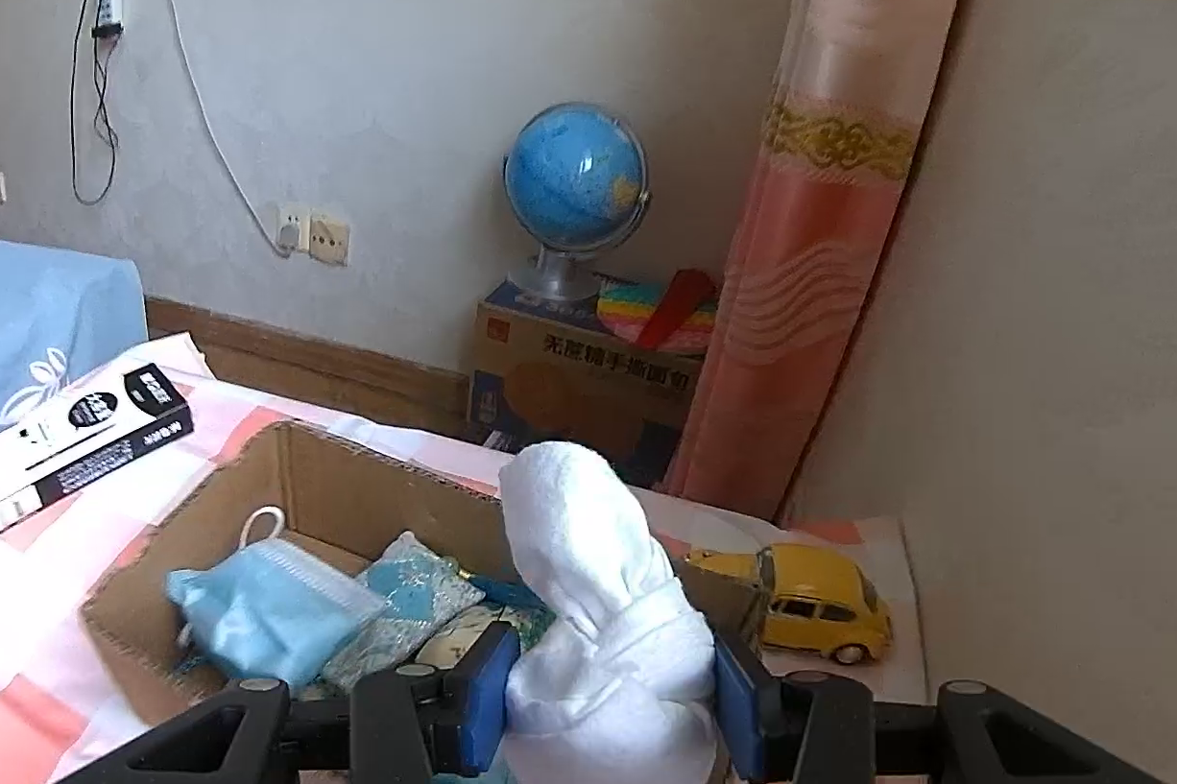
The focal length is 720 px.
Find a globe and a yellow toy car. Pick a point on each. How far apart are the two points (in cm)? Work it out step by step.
Globe: pixel (578, 176), depth ~ 88.2 cm
Yellow toy car: pixel (823, 605), depth ~ 32.3 cm
Gap in the image plane ~ 48.1 cm
Depth gap = 88.2 - 32.3 = 55.9 cm
Straight-line distance = sqrt(gap in the image plane**2 + depth gap**2) = sqrt(48.1**2 + 55.9**2) = 73.7 cm
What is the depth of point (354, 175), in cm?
113.1
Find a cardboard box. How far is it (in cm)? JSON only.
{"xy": [551, 375], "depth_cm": 101.1}
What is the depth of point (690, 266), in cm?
113.1
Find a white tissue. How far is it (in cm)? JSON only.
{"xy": [610, 725], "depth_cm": 12.0}
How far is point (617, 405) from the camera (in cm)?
101.4
